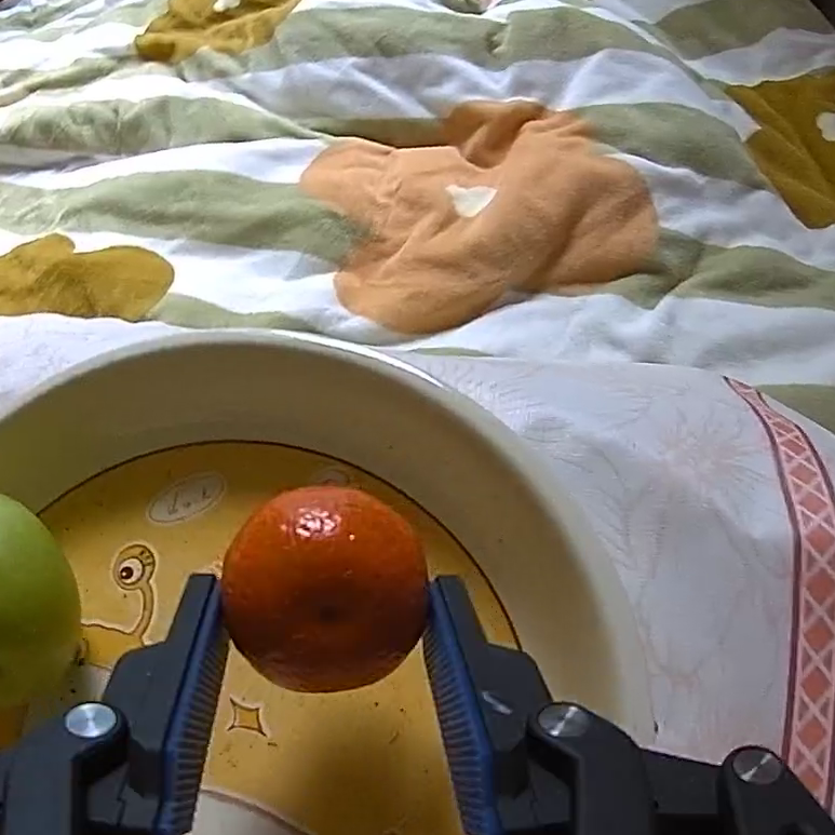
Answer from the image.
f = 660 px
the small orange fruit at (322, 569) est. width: 1.4 inches
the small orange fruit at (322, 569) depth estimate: 4.1 inches
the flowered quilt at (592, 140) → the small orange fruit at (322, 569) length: 19.2 inches
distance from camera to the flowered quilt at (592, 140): 18.2 inches
